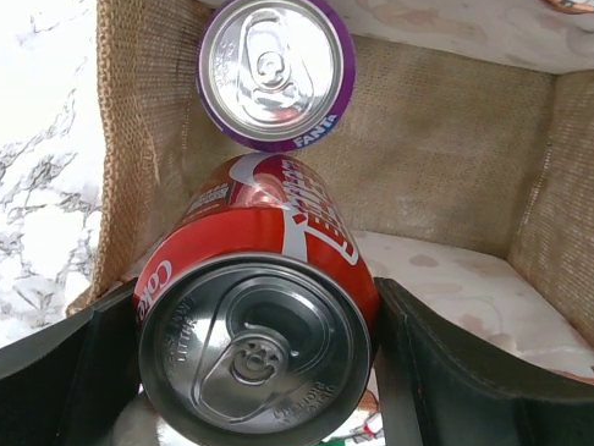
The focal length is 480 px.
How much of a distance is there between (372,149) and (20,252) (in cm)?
25.4

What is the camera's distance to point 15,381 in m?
0.072

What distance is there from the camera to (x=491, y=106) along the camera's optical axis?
287mm

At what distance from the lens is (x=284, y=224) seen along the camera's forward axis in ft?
0.388

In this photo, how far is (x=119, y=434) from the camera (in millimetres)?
107

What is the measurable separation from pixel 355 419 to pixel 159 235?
0.221 meters

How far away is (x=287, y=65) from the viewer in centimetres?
14.8

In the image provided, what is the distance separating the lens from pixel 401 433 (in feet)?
0.334

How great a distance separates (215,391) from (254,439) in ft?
0.058

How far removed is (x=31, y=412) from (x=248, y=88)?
0.110 metres

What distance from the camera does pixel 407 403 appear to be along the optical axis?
96 millimetres

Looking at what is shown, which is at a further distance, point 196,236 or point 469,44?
point 469,44

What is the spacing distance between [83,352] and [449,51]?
259 mm

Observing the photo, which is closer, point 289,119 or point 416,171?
point 289,119

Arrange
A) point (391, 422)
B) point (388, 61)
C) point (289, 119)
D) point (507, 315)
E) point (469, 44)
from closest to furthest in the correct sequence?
point (391, 422)
point (289, 119)
point (507, 315)
point (469, 44)
point (388, 61)

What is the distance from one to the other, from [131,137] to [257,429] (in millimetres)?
110

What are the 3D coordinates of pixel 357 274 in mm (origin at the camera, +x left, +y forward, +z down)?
(-15, 119, 13)

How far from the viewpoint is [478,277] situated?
0.254 m

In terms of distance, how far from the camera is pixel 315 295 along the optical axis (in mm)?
110

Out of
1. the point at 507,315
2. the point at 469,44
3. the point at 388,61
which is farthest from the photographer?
the point at 388,61

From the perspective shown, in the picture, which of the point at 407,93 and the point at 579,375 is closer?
the point at 579,375

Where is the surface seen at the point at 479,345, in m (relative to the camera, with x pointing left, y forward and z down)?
(-0.035, 0.091, 0.023)

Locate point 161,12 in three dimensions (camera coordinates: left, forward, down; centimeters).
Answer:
(5.2, 18.1, -8.0)
